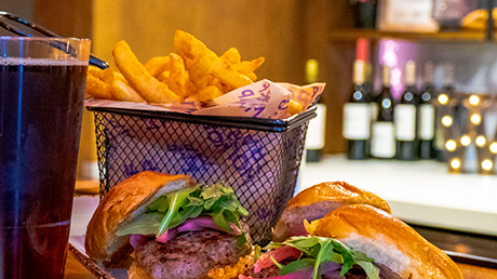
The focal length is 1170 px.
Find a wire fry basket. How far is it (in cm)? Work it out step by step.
Location: (206, 154)
Opposite edges: (96, 134), (297, 171)
Apparent span = sqrt((297 - 96)^2 + (171 - 134)^2) = 204 px
Real span: about 13.3 cm
Depth = focal length * real span / apparent span = 1170 * 13.3 / 204 = 76.3 cm
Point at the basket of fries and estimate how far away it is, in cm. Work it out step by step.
Location: (202, 127)
Opposite edges: (88, 90), (301, 155)
Apparent span = sqrt((301 - 88)^2 + (155 - 90)^2) = 223 px
Real span: about 14.5 cm
Depth = focal length * real span / apparent span = 1170 * 14.5 / 223 = 76.1 cm
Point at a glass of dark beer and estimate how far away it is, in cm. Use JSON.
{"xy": [4, 170], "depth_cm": 55.1}
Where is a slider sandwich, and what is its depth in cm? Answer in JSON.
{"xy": [347, 278], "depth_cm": 57.7}
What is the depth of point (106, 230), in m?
0.654
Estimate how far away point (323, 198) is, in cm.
65.8
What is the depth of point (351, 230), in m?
0.570
